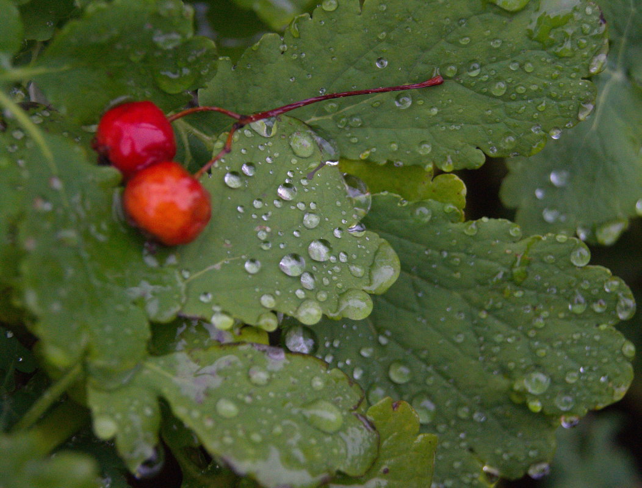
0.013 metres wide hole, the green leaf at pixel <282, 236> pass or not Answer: no
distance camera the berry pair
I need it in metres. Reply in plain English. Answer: 0.079 metres.
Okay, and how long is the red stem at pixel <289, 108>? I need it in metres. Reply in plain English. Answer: My estimate is 0.035 metres.
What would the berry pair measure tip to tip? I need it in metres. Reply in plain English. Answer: It's 0.017 metres long.
